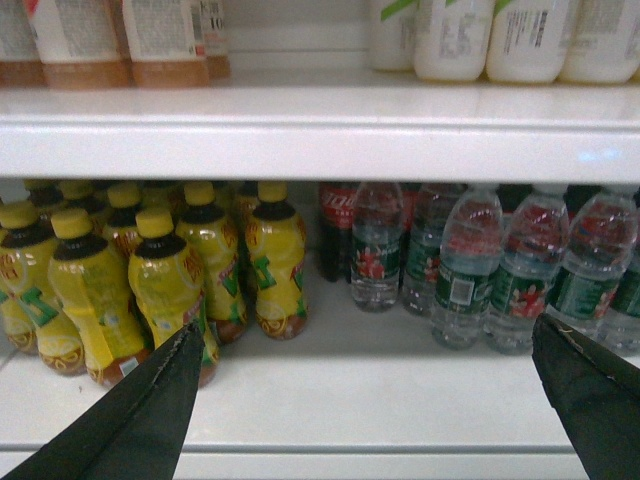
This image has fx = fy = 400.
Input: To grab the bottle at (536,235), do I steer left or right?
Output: Right.
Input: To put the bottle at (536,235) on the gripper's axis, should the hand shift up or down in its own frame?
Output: Down.
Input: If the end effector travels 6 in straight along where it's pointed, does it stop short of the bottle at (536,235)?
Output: Yes.
